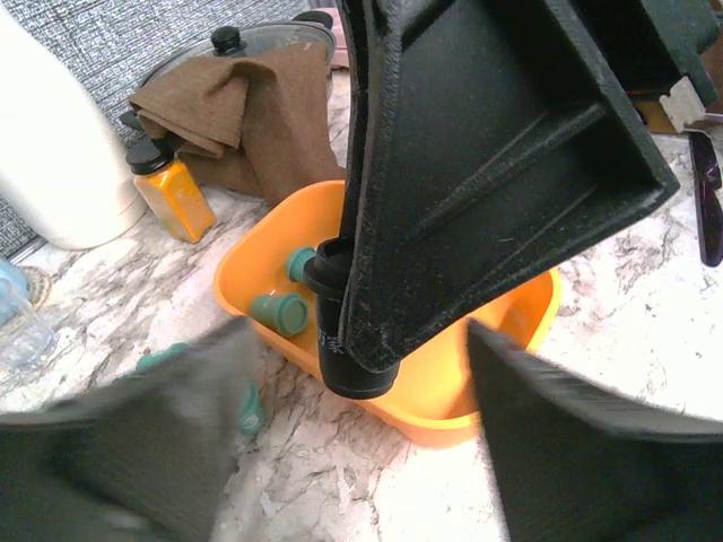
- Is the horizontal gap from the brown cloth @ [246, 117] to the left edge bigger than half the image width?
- No.
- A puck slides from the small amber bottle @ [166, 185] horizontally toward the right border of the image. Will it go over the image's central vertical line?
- Yes.
